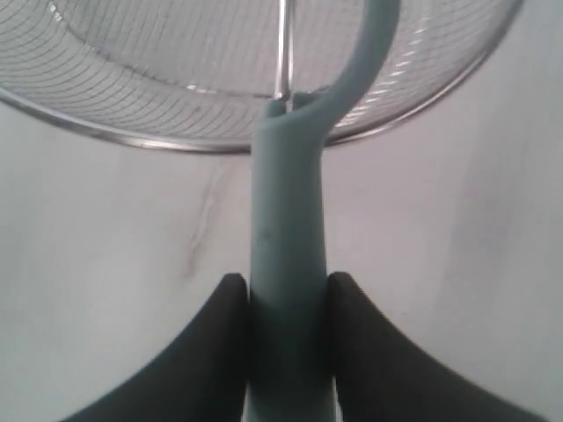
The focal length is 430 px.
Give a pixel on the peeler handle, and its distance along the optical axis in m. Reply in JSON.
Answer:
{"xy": [288, 265], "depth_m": 0.101}

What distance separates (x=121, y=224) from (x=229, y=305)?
159mm

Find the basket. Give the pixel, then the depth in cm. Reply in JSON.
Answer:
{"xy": [159, 135], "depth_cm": 17.9}

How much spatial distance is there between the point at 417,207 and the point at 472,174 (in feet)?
0.099

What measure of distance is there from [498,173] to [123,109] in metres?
0.190

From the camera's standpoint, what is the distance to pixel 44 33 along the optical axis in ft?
0.868

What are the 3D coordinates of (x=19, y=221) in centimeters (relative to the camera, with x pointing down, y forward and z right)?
(1.6, 25.1, -15.0)

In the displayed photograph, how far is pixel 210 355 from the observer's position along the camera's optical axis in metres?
0.080

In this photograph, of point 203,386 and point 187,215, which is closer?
point 203,386

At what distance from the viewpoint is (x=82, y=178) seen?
248 mm

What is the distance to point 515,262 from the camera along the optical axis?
19.8 centimetres

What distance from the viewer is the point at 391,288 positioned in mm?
206

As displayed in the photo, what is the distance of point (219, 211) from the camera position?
0.750ft

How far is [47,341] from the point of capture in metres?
0.236

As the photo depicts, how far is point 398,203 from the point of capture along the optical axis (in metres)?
0.212

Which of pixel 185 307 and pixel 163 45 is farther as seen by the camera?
pixel 163 45

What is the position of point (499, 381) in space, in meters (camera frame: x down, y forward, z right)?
(0.082, 0.191, 0.095)

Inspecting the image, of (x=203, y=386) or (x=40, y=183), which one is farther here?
(x=40, y=183)

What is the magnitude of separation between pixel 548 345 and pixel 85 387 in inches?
8.81
